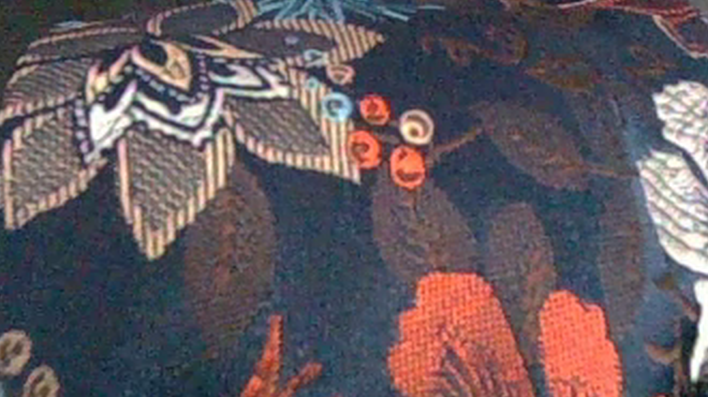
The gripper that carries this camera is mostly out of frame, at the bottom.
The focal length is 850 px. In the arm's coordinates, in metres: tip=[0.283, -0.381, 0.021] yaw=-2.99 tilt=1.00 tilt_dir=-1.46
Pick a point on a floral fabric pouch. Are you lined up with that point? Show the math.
Floral fabric pouch: pixel (374, 277)
Going straight down, the gripper lands at: (380, 381)
Offset right in the image ≈ -0.003 m
Offset up in the image ≈ -0.004 m
Image right, in the arm's axes = (cos(yaw), sin(yaw)) = (cos(-2.99), sin(-2.99)) = (-0.989, -0.151)
Image up, in the arm's axes = (-sin(yaw), cos(yaw)) = (0.151, -0.989)
Move = offset right * image right + offset up * image up = -0.003 * (-0.989, -0.151) + (-0.004) * (0.151, -0.989) = (0.002, 0.004) m
Goal = tip + move = (0.283, -0.381) + (0.002, 0.004) = (0.285, -0.377) m
Distance to move = sqrt(0.002^2 + 0.004^2) = 0.004 m
Lined up (within 0.02 m)? 0.004 < 0.02, so yes
